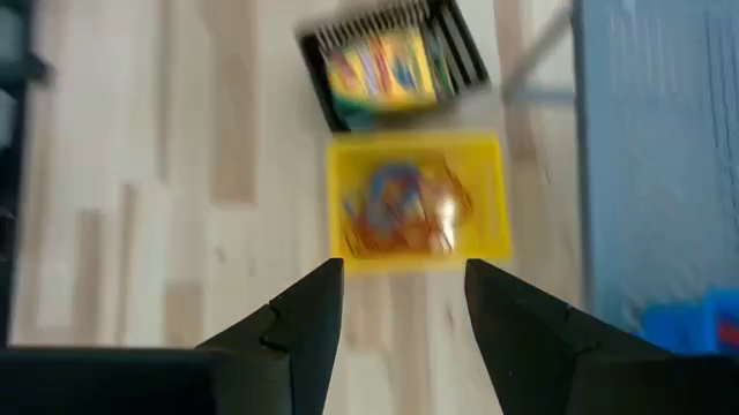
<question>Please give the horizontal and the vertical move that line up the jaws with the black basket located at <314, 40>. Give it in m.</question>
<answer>left by 0.066 and up by 0.082</answer>
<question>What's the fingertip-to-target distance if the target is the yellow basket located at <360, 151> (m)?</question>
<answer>0.254</answer>
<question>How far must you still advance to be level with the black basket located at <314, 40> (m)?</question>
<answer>0.300</answer>
